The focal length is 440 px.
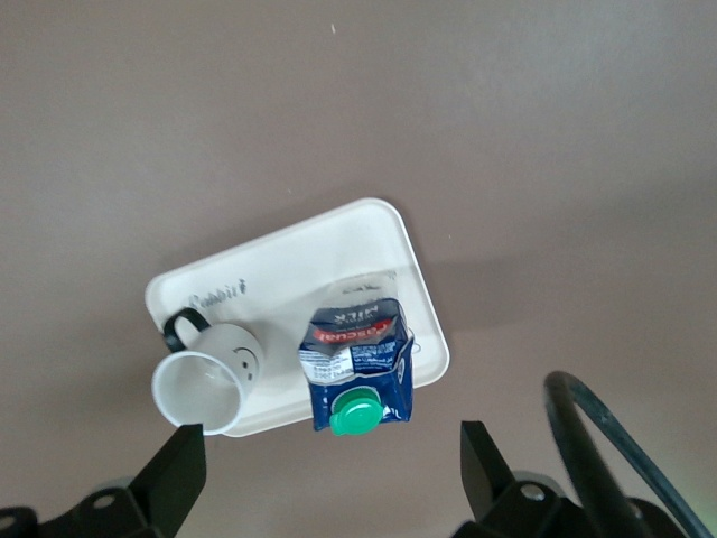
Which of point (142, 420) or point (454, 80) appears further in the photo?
point (142, 420)

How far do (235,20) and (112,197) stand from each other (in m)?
0.227

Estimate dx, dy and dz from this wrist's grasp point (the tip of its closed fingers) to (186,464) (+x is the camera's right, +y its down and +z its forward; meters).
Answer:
(-0.043, 0.000, -0.031)

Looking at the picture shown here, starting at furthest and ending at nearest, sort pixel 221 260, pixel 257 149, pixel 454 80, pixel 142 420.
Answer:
1. pixel 142 420
2. pixel 221 260
3. pixel 257 149
4. pixel 454 80

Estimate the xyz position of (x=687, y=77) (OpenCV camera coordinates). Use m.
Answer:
(0.298, -0.176, 0.393)

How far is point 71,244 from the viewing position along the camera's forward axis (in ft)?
1.606

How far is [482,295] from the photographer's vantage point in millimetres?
468

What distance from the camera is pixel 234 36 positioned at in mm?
413

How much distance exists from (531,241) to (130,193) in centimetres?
43.0

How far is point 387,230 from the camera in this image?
448mm

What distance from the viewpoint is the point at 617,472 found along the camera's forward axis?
0.514 meters

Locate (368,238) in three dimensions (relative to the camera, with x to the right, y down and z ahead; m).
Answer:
(0.007, -0.034, 0.452)

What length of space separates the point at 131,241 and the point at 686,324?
61.1 centimetres

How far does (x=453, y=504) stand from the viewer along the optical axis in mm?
550

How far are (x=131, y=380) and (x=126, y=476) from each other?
152 mm

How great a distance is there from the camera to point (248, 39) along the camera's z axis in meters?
0.413

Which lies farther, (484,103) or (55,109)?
(55,109)

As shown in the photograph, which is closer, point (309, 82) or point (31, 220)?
point (309, 82)

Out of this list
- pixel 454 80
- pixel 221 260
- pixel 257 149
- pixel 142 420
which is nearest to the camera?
pixel 454 80

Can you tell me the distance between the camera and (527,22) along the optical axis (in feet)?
1.281

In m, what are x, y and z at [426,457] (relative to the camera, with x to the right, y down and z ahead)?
(0.080, 0.231, 0.534)

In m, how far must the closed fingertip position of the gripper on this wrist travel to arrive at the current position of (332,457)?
0.419

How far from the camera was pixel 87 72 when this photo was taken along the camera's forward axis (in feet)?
1.422

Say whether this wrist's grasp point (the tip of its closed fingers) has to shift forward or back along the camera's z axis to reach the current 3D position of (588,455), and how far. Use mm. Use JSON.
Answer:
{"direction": "back", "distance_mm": 67}

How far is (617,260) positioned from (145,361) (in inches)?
21.55

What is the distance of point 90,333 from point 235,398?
21.3cm

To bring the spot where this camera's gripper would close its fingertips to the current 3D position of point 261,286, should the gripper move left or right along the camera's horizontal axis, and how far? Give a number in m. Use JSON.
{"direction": "left", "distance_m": 0.099}
